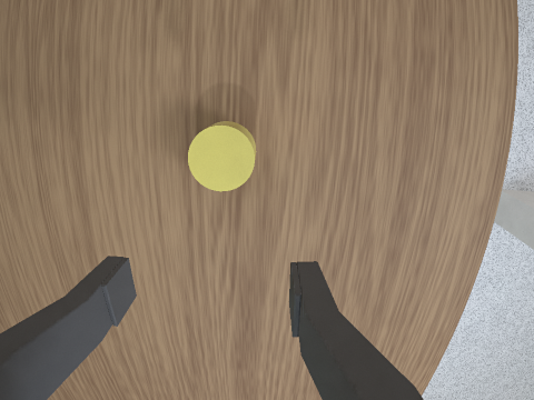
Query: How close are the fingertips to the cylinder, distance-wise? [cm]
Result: ~9.4 cm.
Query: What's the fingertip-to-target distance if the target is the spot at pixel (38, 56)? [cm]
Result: ~22.8 cm.
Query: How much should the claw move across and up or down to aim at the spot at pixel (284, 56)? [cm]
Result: Right 3.2 cm; up 9.6 cm.
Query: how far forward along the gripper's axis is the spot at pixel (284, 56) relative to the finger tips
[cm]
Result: ~11.5 cm.
